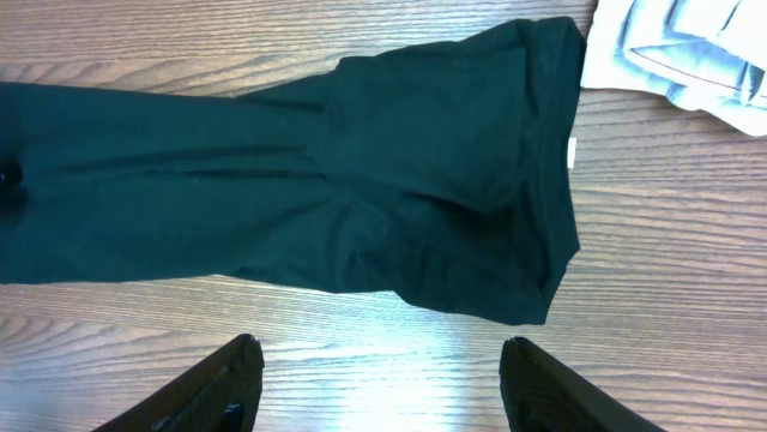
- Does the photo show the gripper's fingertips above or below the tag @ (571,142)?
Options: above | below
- below
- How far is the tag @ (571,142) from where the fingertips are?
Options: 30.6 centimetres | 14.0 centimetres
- 30.6 centimetres
